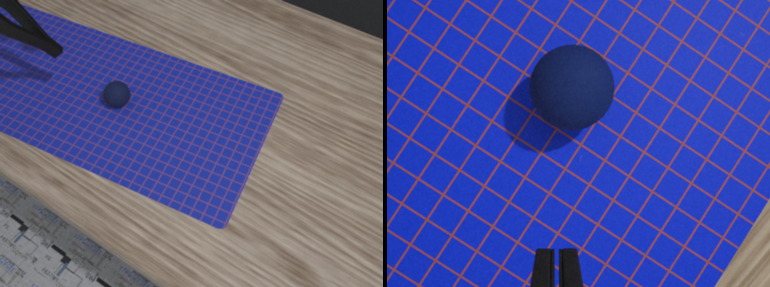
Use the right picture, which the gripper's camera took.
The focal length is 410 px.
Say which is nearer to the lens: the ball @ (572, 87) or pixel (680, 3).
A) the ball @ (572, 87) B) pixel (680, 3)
A

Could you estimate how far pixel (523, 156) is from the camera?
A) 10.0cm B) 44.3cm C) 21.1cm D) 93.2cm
C

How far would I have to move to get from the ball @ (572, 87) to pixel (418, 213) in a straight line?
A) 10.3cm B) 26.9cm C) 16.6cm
A

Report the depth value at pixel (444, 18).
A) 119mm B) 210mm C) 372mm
B

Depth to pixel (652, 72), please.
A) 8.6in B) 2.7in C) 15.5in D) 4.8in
A

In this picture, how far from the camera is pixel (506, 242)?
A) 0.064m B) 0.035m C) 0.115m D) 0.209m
D

